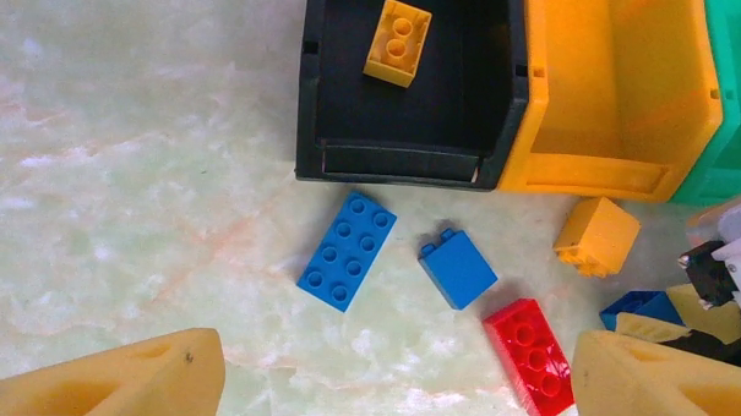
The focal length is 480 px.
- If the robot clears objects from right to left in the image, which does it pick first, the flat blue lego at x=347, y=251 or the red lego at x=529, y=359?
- the red lego
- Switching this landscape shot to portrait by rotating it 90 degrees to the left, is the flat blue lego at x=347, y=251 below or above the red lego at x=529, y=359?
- below
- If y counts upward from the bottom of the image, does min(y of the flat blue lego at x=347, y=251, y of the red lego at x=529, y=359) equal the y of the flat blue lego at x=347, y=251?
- no
